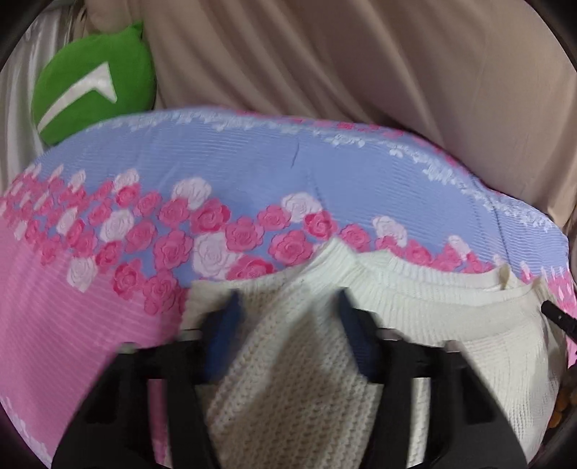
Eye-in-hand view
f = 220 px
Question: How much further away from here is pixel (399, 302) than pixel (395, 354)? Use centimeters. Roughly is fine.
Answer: 7

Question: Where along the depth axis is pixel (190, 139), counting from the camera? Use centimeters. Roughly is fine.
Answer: 23

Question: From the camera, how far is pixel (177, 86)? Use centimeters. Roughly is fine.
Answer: 34

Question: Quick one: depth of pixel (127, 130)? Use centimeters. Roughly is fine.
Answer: 24

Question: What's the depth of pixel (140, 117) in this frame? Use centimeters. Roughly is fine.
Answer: 27

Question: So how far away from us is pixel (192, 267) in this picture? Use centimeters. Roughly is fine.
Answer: 15

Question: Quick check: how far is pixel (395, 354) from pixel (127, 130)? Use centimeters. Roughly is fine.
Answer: 39

